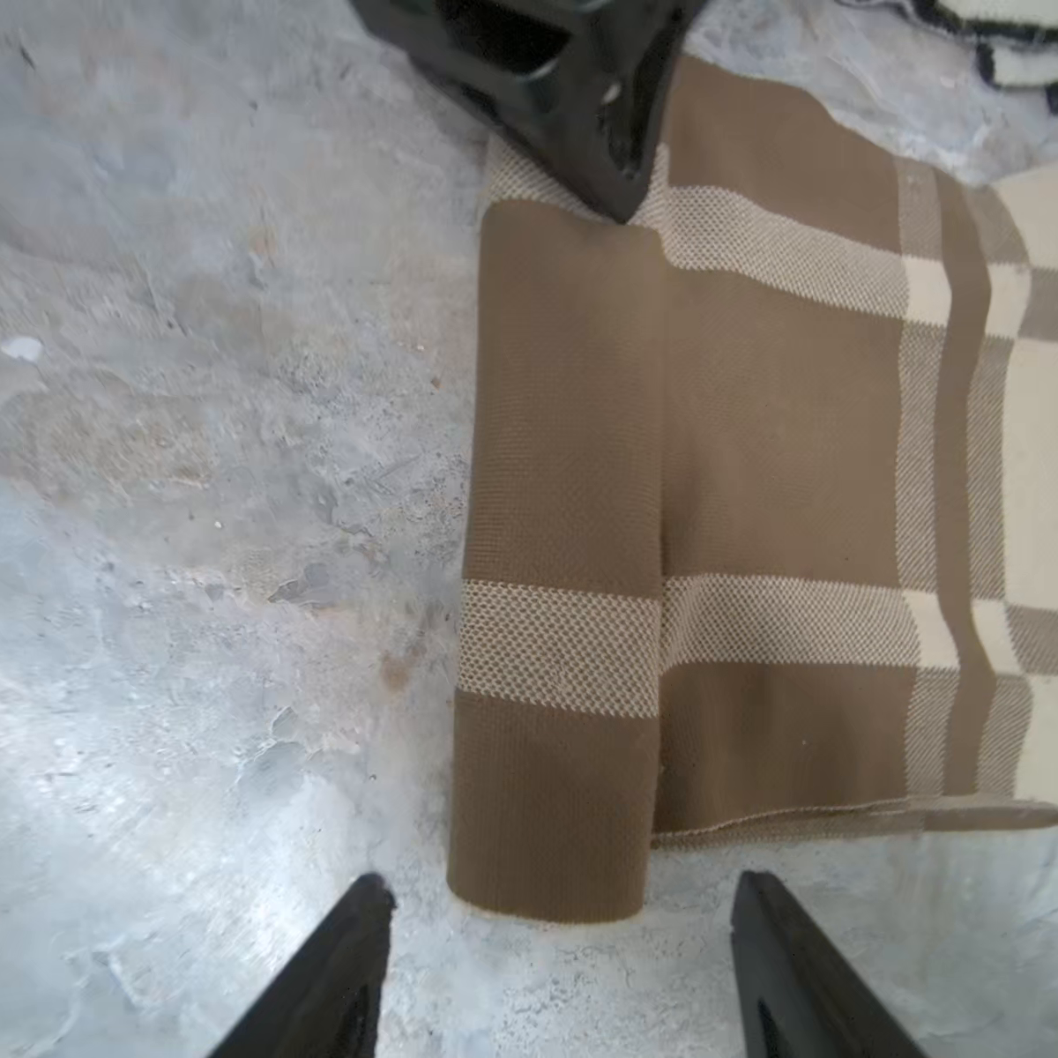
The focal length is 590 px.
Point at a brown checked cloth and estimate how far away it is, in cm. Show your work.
Position in the image: (790, 629)
Opposite edges: (785, 837), (813, 99)
Size in pixels = √((813 - 785)² + (837 - 99)²) = 739 px
Actual size ≈ 29.8 cm
Distance = focal length · actual size / size in pixels = 590 · 29.8 / 739 = 23.8 cm
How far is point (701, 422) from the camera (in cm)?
23.1
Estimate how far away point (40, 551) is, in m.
0.168
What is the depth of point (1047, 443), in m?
0.312
